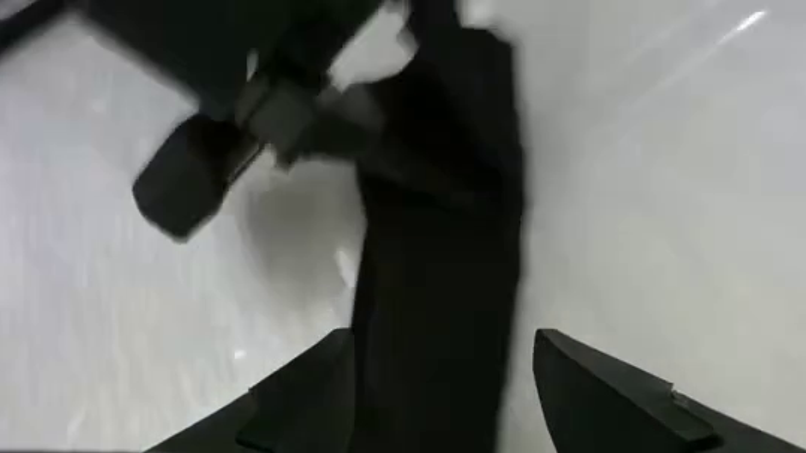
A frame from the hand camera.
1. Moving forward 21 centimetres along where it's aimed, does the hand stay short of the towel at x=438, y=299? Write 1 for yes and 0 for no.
0
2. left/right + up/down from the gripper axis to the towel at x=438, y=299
right 0.4 centimetres; down 3.0 centimetres
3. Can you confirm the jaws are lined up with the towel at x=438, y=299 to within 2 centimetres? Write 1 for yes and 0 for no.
0
